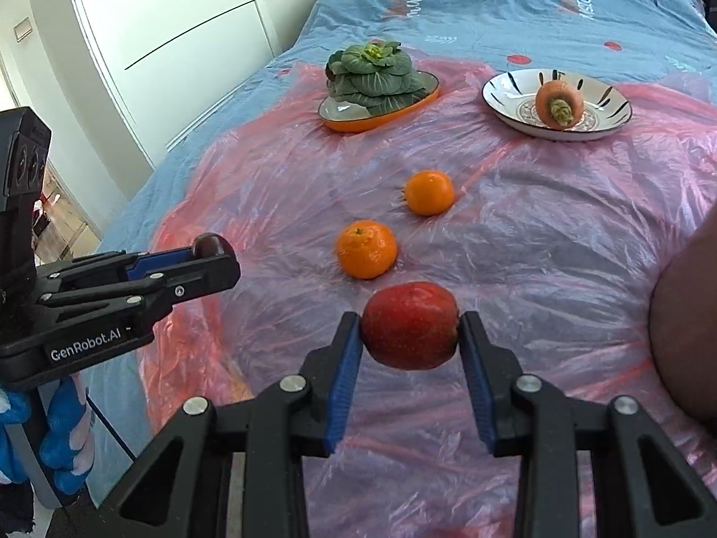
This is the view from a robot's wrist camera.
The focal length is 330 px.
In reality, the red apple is 3 cm wide.
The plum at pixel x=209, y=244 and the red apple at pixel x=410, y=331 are 13 cm apart.
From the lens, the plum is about 16 cm away.
